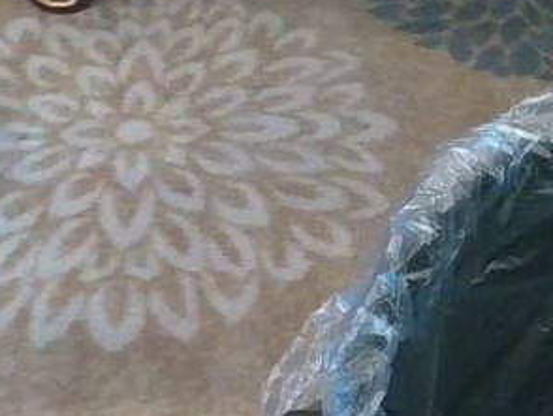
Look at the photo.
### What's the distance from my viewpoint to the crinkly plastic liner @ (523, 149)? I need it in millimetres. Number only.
204

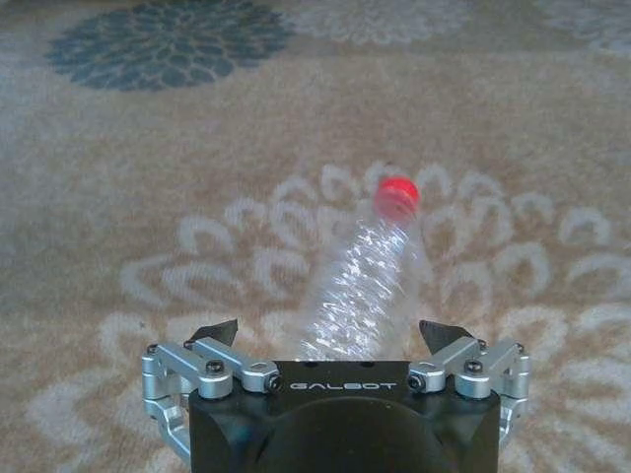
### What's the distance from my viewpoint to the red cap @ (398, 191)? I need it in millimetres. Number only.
304

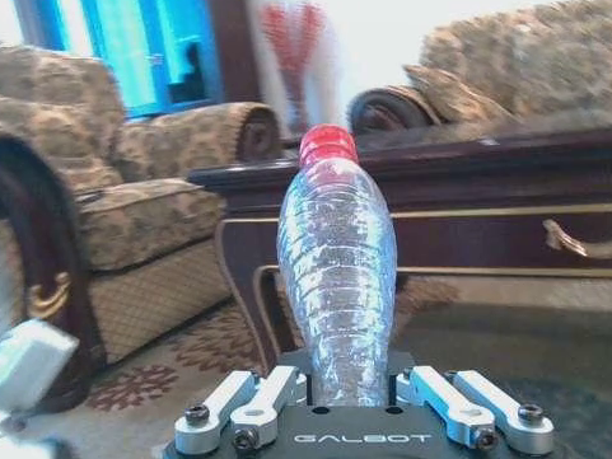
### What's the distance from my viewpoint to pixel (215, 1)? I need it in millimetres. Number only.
2975

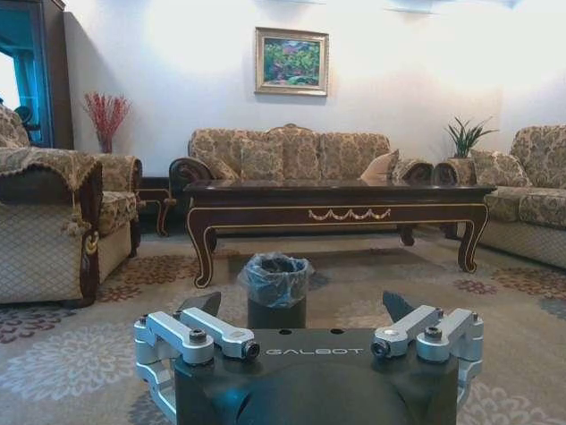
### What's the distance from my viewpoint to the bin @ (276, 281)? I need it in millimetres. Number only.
1196

